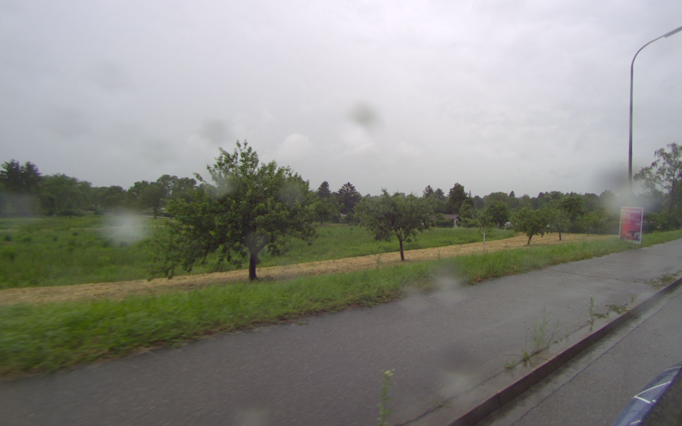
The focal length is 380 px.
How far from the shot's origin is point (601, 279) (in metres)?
7.76

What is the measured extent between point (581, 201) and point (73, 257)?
2936 inches

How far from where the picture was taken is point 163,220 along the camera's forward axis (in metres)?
14.9

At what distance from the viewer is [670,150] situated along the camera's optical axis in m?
64.4

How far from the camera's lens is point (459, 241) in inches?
1977

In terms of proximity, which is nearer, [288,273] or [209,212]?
[209,212]

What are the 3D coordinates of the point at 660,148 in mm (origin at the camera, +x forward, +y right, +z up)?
(65282, 55978, 10854)

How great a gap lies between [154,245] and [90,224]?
75.3 m

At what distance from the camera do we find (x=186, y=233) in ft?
56.0

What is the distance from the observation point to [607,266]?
30.5 feet

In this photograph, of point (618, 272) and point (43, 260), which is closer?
point (618, 272)

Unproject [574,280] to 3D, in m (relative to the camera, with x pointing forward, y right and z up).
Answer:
(7.41, 4.62, -1.28)

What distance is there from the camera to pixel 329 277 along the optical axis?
18624mm

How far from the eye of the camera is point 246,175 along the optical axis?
15521mm

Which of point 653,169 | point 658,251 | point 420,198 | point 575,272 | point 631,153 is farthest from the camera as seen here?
point 653,169

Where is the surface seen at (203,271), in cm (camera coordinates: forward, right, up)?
(2708, -990, -406)

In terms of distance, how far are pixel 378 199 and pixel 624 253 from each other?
14.6 m

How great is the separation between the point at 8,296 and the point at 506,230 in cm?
6846

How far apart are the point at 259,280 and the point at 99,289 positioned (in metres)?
7.98

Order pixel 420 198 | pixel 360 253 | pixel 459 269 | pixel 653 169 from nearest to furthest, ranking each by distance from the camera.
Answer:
pixel 459 269 → pixel 420 198 → pixel 360 253 → pixel 653 169

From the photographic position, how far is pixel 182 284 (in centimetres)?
1771

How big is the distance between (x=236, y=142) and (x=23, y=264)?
15.7m

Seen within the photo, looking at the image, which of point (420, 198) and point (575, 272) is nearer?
point (575, 272)
